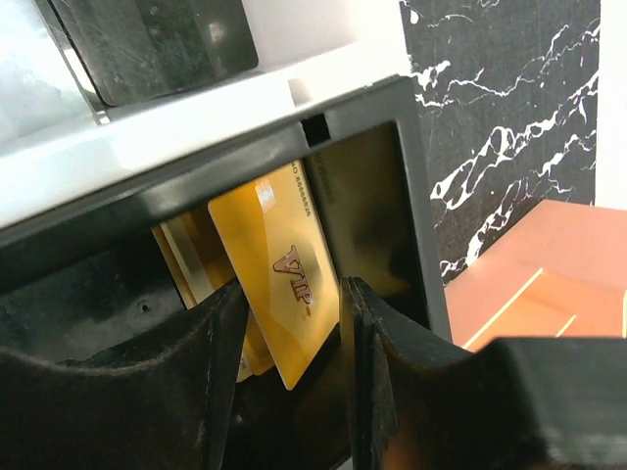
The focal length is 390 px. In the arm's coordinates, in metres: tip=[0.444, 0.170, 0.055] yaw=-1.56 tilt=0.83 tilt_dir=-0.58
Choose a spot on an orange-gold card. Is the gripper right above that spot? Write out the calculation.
Orange-gold card: at (266, 222)
Spot straight below the gripper: (286, 278)
Offset right in the image: about -0.008 m
Offset up in the image: about 0.023 m
Image right, in the arm's axes = (cos(yaw), sin(yaw)) = (cos(-1.56), sin(-1.56)) = (0.011, -1.000)
Image up, in the arm's axes = (-sin(yaw), cos(yaw)) = (1.000, 0.011)
Move = offset right * image right + offset up * image up = -0.008 * (0.011, -1.000) + 0.023 * (1.000, 0.011) = (0.023, 0.008) m
Goal = tip + move = (0.444, 0.170) + (0.023, 0.008) = (0.467, 0.178) m
Distance to move = sqrt(0.023^2 + 0.008^2) = 0.024 m
Lined up (within 0.02 m)? 0.024 >= 0.02, so no
